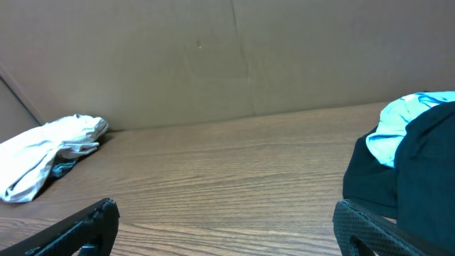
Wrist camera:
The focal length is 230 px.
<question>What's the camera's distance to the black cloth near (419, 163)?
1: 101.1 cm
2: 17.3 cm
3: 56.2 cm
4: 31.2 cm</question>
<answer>4</answer>
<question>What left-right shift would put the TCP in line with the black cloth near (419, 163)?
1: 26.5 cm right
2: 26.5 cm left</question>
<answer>1</answer>
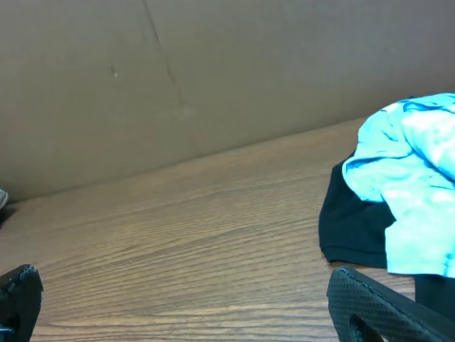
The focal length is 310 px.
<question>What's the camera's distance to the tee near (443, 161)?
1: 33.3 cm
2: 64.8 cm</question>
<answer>1</answer>
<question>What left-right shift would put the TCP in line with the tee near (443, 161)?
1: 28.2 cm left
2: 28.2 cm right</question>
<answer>2</answer>
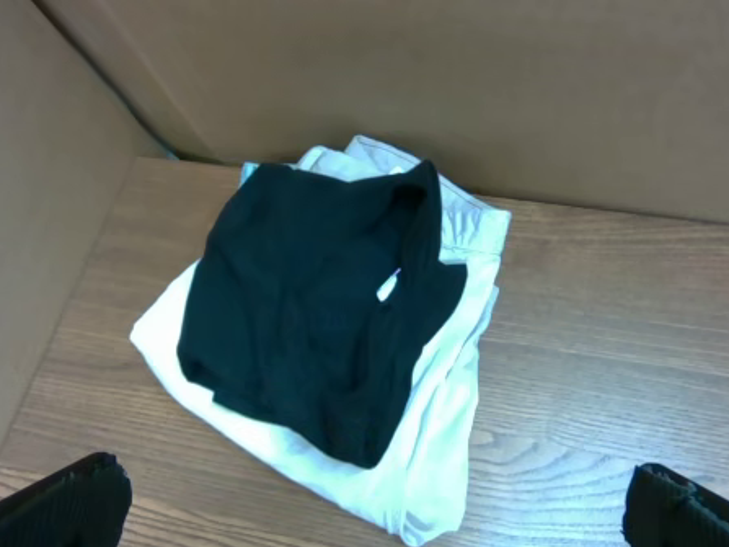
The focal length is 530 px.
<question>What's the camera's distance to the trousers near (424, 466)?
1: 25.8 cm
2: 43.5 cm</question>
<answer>2</answer>
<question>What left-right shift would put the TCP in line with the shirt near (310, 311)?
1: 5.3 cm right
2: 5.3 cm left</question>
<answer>2</answer>
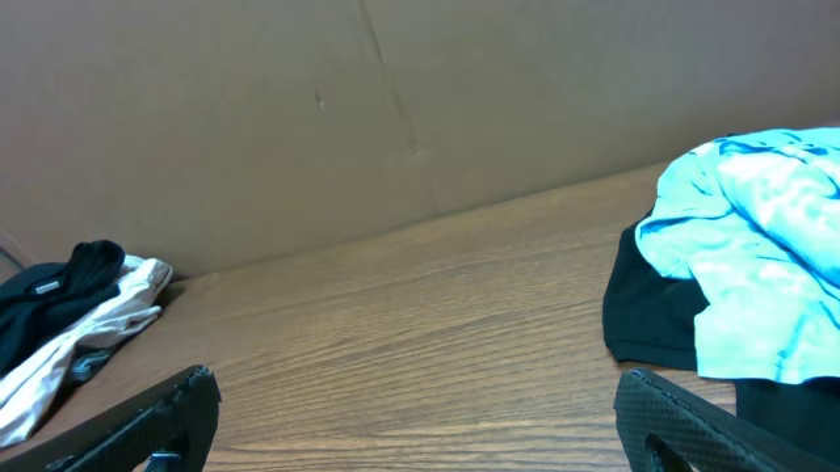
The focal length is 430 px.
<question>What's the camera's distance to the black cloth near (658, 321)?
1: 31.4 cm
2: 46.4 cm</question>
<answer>1</answer>
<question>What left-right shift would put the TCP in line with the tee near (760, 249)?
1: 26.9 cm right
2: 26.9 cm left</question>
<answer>1</answer>
